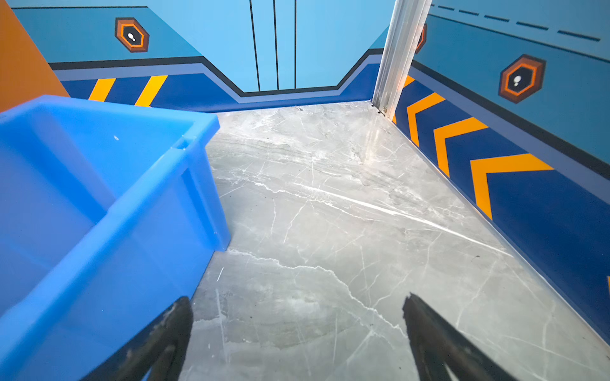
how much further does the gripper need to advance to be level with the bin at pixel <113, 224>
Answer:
13 mm
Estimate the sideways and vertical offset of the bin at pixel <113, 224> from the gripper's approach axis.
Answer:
Left: 76 mm; up: 33 mm
